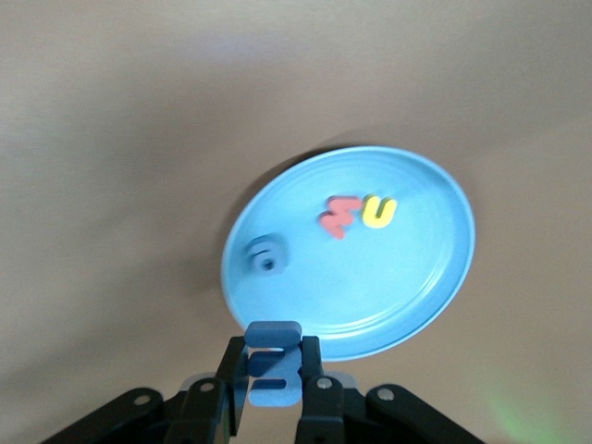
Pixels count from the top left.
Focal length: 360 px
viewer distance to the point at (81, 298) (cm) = 29
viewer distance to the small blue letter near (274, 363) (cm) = 15
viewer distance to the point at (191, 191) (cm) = 25
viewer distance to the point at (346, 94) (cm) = 23
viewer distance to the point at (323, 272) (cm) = 30
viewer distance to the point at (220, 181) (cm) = 25
